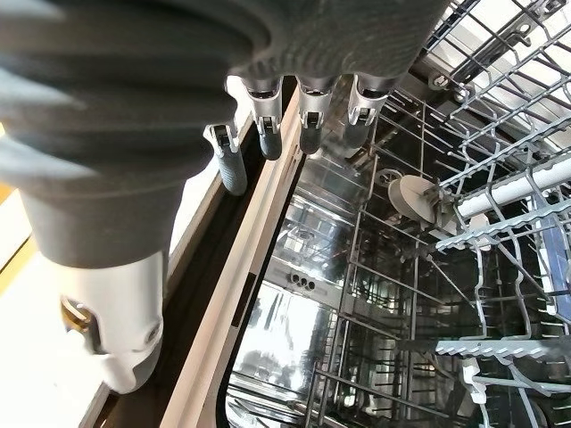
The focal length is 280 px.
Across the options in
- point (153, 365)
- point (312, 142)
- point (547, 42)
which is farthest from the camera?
point (547, 42)

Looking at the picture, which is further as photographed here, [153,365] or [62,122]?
[153,365]

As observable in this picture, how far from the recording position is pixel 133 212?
54 mm

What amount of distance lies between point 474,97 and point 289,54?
42.3 cm

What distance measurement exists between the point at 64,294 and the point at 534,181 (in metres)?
0.324

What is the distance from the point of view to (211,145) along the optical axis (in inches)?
2.43

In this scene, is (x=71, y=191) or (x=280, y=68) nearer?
(x=71, y=191)

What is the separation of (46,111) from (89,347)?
0.053 m

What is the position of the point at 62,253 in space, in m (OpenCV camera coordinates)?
(-0.041, 0.005, 0.054)

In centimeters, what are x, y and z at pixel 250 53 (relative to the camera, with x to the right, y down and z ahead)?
(-0.5, -3.5, 5.6)

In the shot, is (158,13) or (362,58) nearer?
(158,13)

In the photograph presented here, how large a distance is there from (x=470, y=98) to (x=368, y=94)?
36.3cm

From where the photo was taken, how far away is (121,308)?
6.4 cm

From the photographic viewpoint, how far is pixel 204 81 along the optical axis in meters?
0.052

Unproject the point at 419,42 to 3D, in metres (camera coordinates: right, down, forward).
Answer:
(0.036, -0.046, 0.069)

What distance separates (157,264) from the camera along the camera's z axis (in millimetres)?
64

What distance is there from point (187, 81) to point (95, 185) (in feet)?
0.079

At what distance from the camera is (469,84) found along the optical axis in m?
0.397

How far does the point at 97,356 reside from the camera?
0.227 ft

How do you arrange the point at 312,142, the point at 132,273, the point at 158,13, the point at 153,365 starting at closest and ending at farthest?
the point at 158,13 < the point at 132,273 < the point at 153,365 < the point at 312,142

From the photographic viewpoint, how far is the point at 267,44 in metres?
0.058

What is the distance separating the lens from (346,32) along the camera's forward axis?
6.2 cm

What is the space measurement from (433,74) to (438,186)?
0.221 m
